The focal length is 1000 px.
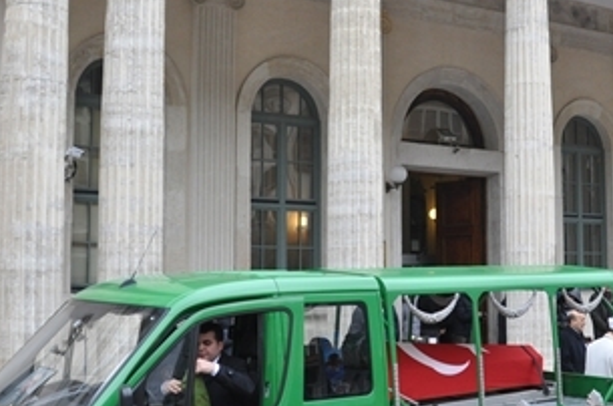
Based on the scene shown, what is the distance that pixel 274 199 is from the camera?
15046 millimetres

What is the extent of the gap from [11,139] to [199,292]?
450 cm

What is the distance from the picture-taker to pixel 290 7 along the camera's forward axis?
15175 mm

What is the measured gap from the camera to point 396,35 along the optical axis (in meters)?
16.1

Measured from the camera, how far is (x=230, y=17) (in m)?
14.5

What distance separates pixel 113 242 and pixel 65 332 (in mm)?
3466

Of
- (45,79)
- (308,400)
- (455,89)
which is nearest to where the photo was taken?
(308,400)

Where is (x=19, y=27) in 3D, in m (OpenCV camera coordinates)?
(-2.80, -1.73, 10.11)

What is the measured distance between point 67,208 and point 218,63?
2.97 m

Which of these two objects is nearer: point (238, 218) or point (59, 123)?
point (59, 123)

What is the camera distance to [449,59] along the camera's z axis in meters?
16.7

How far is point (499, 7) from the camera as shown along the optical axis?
17.3 metres

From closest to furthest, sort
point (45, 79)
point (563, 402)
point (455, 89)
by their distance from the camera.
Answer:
point (563, 402) < point (45, 79) < point (455, 89)

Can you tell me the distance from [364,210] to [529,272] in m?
3.71

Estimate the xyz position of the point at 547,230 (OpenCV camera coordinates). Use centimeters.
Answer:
(317, 36, 1296)

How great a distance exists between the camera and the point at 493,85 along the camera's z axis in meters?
17.3

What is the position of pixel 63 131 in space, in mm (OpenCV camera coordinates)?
(-2395, -712, 10221)

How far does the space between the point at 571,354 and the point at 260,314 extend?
18.7ft

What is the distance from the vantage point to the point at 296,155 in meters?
15.3

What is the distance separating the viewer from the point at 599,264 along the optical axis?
1909cm

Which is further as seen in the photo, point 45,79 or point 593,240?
point 593,240

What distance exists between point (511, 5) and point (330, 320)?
25.7 feet

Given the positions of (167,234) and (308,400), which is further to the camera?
(167,234)
